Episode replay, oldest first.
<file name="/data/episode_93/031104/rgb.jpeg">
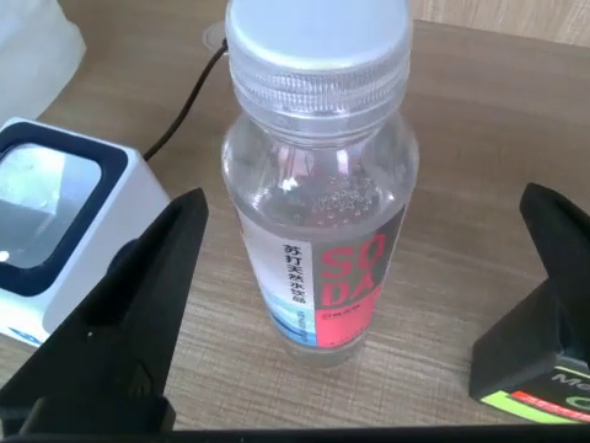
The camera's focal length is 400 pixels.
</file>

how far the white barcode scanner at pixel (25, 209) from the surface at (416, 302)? From the white barcode scanner at pixel (25, 209) to the surface at (416, 302) it is 236 mm.
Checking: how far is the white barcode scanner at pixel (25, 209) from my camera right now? From where the picture was taken, the white barcode scanner at pixel (25, 209) is about 234 mm away.
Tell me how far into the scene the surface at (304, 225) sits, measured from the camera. From where the picture was taken, the surface at (304, 225) is about 109 mm away.
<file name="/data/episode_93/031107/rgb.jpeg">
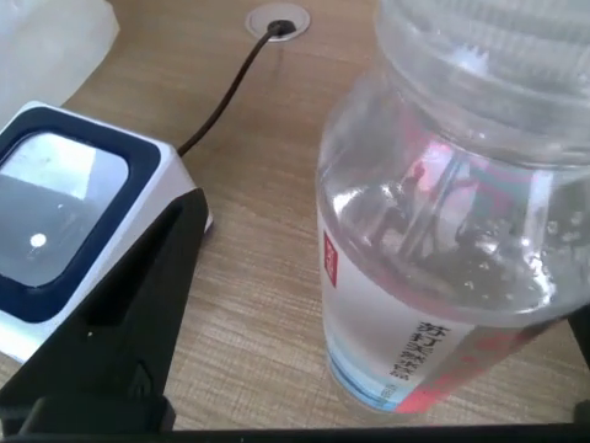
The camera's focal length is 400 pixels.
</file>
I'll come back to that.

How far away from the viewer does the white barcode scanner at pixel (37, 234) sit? Relative to the camera, the white barcode scanner at pixel (37, 234) sits at a depth of 189 mm.
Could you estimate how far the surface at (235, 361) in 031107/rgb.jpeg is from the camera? The surface at (235, 361) in 031107/rgb.jpeg has a depth from the camera of 213 mm.
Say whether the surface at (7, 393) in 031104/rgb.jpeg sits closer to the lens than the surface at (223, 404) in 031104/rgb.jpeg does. Yes.
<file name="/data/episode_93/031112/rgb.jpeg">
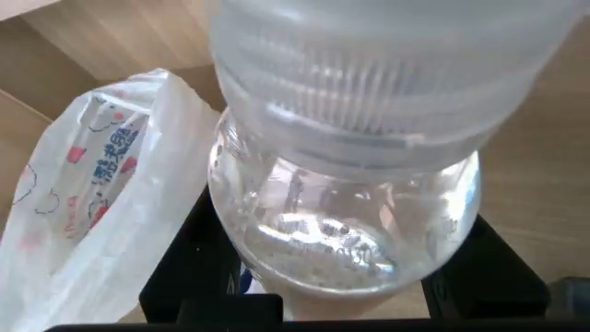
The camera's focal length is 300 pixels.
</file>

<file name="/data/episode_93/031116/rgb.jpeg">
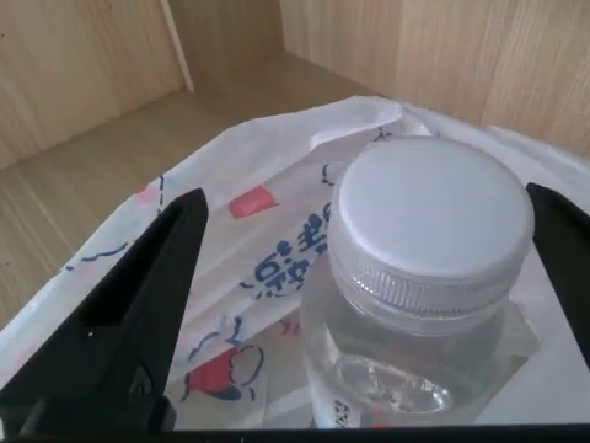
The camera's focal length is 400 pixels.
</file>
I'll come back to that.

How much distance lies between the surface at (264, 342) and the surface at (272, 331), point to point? The Euclidean distance from the surface at (264, 342) to the surface at (272, 331) measures 8 mm.
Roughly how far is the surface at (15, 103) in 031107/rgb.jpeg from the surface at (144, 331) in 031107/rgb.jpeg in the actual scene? The distance separating the surface at (15, 103) in 031107/rgb.jpeg and the surface at (144, 331) in 031107/rgb.jpeg is roughly 254 mm.
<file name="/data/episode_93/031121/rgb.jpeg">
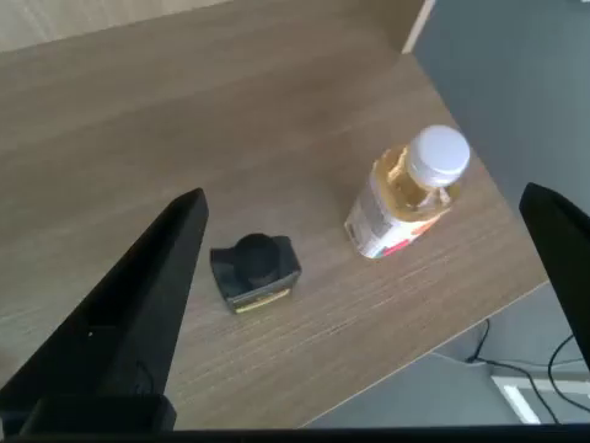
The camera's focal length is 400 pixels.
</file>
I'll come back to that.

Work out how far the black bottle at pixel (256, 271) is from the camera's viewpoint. The black bottle at pixel (256, 271) appears at a camera distance of 296 mm.
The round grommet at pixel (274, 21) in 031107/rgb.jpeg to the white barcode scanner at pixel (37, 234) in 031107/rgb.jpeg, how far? The segment joining the round grommet at pixel (274, 21) in 031107/rgb.jpeg and the white barcode scanner at pixel (37, 234) in 031107/rgb.jpeg has a length of 258 mm.
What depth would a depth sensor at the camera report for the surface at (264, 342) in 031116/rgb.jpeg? The distance from the camera to the surface at (264, 342) in 031116/rgb.jpeg is 252 mm.
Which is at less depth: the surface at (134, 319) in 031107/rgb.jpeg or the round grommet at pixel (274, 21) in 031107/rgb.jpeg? Between the surface at (134, 319) in 031107/rgb.jpeg and the round grommet at pixel (274, 21) in 031107/rgb.jpeg, the one that comes first in depth is the surface at (134, 319) in 031107/rgb.jpeg.
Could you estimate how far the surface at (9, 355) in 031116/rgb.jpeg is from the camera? The surface at (9, 355) in 031116/rgb.jpeg is at a depth of 175 mm.
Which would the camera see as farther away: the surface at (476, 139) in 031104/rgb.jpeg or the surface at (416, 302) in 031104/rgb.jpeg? Measured from the camera, the farther of the surface at (476, 139) in 031104/rgb.jpeg and the surface at (416, 302) in 031104/rgb.jpeg is the surface at (476, 139) in 031104/rgb.jpeg.
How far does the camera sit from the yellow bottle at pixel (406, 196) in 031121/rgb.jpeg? The depth of the yellow bottle at pixel (406, 196) in 031121/rgb.jpeg is 300 mm.
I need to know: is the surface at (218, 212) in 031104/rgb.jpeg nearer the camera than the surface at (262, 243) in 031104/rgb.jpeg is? No.
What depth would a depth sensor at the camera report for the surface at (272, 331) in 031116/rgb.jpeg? The distance between the camera and the surface at (272, 331) in 031116/rgb.jpeg comes out to 255 mm.
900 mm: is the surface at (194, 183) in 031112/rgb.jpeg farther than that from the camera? No.
